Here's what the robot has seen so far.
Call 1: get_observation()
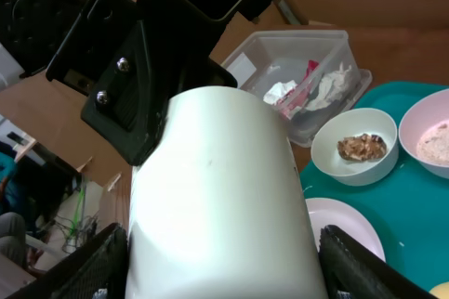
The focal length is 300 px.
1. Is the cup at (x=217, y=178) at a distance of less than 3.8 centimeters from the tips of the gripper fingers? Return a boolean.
True
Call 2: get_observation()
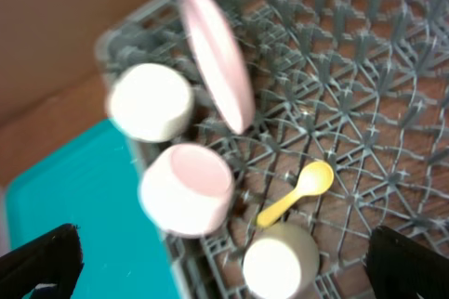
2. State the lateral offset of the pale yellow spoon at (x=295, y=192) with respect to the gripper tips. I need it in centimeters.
8.3 centimeters right.
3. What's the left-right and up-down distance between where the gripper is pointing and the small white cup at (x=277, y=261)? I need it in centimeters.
5.2 centimeters right, then 16.4 centimeters down.
